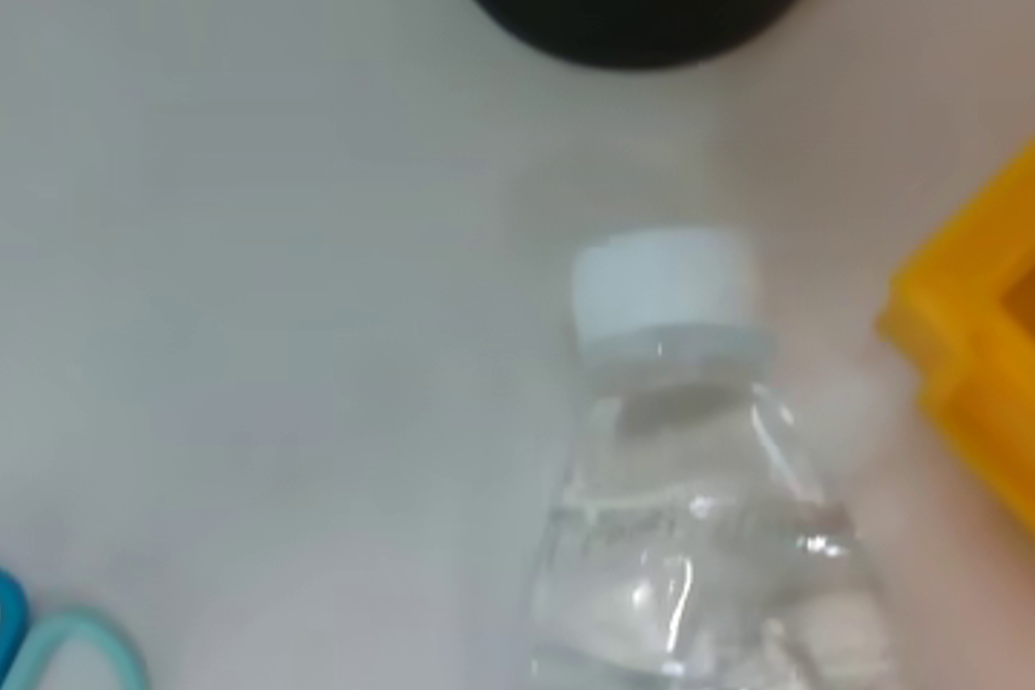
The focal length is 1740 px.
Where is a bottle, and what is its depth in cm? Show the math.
Position in the image: (708, 648)
Edges: (536, 567), (869, 567)
Apparent size = 869 - 536 = 333 px
Physical size ≈ 5.3 cm
Distance from the camera = focal length * physical size / apparent size = 1740 * 5.3 / 333 = 27.7 cm
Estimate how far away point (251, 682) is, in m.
0.30
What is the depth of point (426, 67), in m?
0.34
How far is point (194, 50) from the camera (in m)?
0.34
